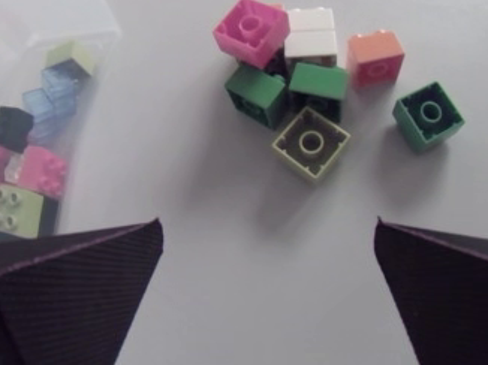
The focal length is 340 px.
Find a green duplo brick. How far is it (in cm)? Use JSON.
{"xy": [256, 90], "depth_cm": 19.2}
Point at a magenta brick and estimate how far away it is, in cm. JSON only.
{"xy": [253, 30], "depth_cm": 18.2}
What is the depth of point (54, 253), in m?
0.05
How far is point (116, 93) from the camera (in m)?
0.25
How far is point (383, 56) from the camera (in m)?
0.19
